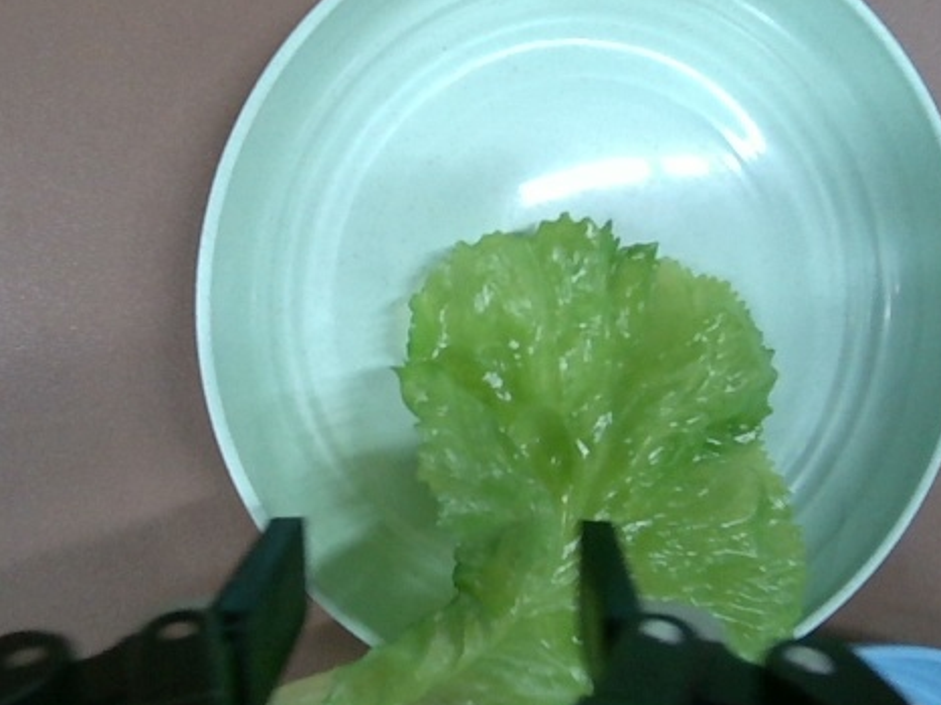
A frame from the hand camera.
### Is the lettuce @ [592, 427] inside 0.02 metres of the manipulator's finger tips?
No

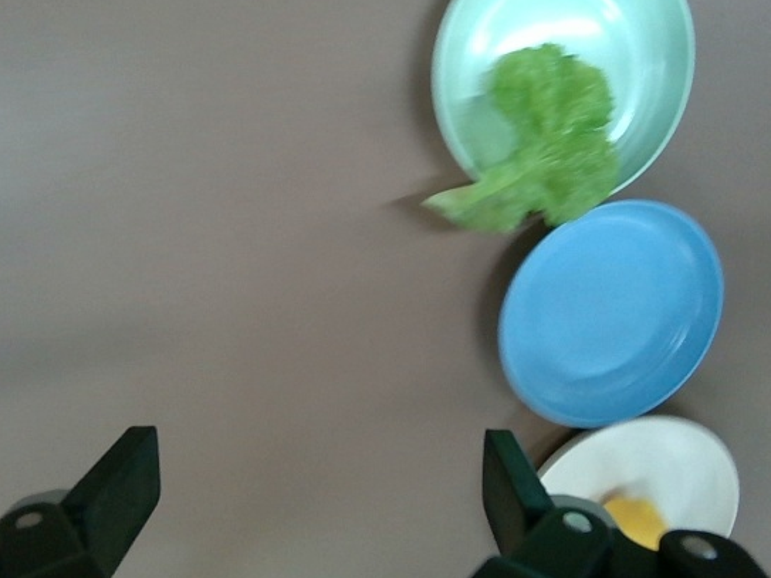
### Is the lettuce @ [541, 146] inside 0.48 metres of the manipulator's finger tips?
Yes

